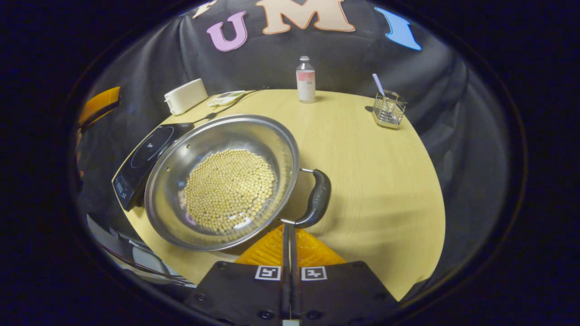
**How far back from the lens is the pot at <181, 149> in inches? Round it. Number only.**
9

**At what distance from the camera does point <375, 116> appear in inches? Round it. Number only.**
14

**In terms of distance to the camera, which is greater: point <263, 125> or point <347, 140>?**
point <347, 140>

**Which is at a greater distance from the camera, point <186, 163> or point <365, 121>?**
point <365, 121>

